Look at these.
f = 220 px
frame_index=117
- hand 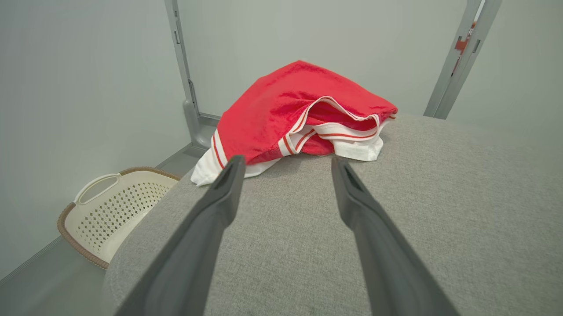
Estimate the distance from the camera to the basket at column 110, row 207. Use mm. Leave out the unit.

604

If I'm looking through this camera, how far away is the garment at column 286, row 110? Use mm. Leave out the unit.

296

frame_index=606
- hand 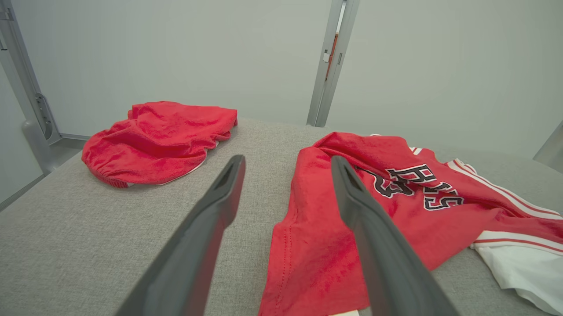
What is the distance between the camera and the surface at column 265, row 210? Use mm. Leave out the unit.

250

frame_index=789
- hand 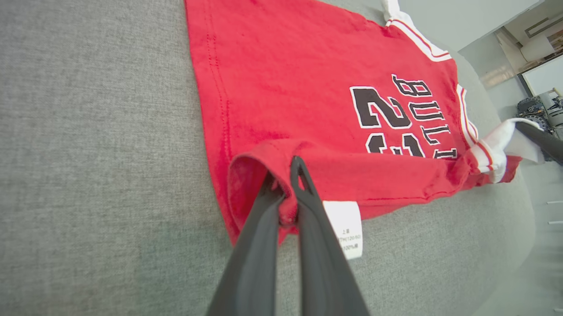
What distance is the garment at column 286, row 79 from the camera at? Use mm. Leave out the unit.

181

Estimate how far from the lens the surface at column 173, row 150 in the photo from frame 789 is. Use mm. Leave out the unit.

125

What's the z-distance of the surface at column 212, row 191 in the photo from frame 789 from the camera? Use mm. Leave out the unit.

128

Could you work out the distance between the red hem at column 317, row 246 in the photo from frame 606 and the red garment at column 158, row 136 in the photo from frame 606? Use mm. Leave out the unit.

249

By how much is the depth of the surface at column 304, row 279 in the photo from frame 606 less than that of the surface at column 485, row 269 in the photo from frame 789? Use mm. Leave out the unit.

89

